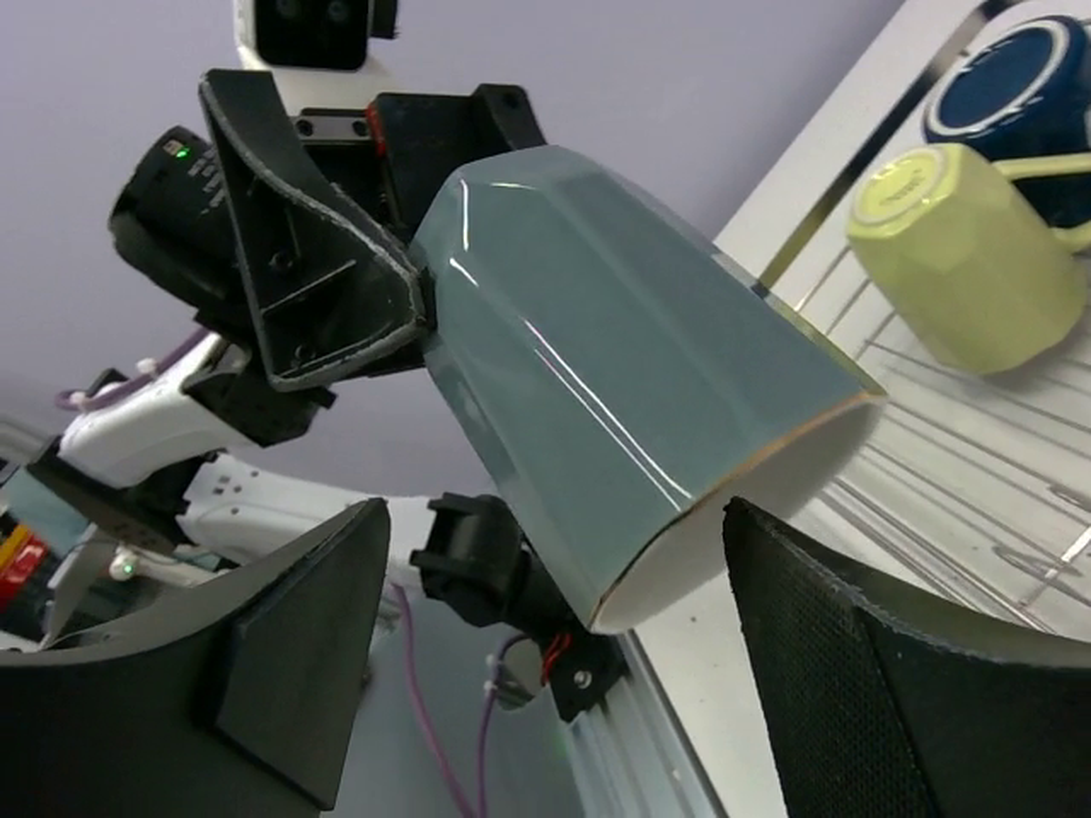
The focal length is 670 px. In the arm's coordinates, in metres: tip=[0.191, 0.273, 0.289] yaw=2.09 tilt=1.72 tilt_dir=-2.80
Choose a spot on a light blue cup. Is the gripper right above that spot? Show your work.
Light blue cup: at (631, 387)
Spot straight below the gripper: (553, 500)
Offset right in the image ≈ 0.039 m
Offset up in the image ≈ -0.016 m, after correcting for the viewing angle (in raw pixels, the point is above the landing spot)
Image right, in the arm's axes = (cos(yaw), sin(yaw)) = (cos(2.09), sin(2.09)) = (-0.496, 0.868)
Image up, in the arm's axes = (-sin(yaw), cos(yaw)) = (-0.868, -0.496)
Move = offset right × image right + offset up × image up = 0.039 × (-0.496, 0.868) + (-0.016) × (-0.868, -0.496) = (-0.005, 0.042) m
Goal = tip + move = (0.191, 0.273) + (-0.005, 0.042) = (0.186, 0.315) m
Distance to move = √((-0.005)² + 0.042²) = 0.042 m
Lined up (within 0.02 m)? 0.042 ≥ 0.02, so no
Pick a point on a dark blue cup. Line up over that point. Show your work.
Dark blue cup: at (1016, 103)
Spot straight below the gripper: (553, 500)
Offset right in the image ≈ 0.178 m
Offset up in the image ≈ 0.254 m
Image right, in the arm's axes = (cos(yaw), sin(yaw)) = (cos(2.09), sin(2.09)) = (-0.496, 0.868)
Image up, in the arm's axes = (-sin(yaw), cos(yaw)) = (-0.868, -0.496)
Move = offset right × image right + offset up × image up = 0.178 × (-0.496, 0.868) + 0.254 × (-0.868, -0.496) = (-0.309, 0.029) m
Goal = tip + move = (0.191, 0.273) + (-0.309, 0.029) = (-0.118, 0.302) m
Distance to move = √((-0.309)² + 0.029²) = 0.310 m
Lined up to begin with (within 0.02 m)? 0.310 ≥ 0.02, so no
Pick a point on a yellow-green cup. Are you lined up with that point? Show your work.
Yellow-green cup: at (982, 280)
Spot straight below the gripper: (553, 500)
Offset right in the image ≈ 0.111 m
Offset up in the image ≈ 0.188 m
Image right, in the arm's axes = (cos(yaw), sin(yaw)) = (cos(2.09), sin(2.09)) = (-0.496, 0.868)
Image up, in the arm's axes = (-sin(yaw), cos(yaw)) = (-0.868, -0.496)
Move = offset right × image right + offset up × image up = 0.111 × (-0.496, 0.868) + 0.188 × (-0.868, -0.496) = (-0.218, 0.003) m
Goal = tip + move = (0.191, 0.273) + (-0.218, 0.003) = (-0.027, 0.276) m
Distance to move = √((-0.218)² + 0.003²) = 0.218 m
Lined up (within 0.02 m)? 0.218 ≥ 0.02, so no
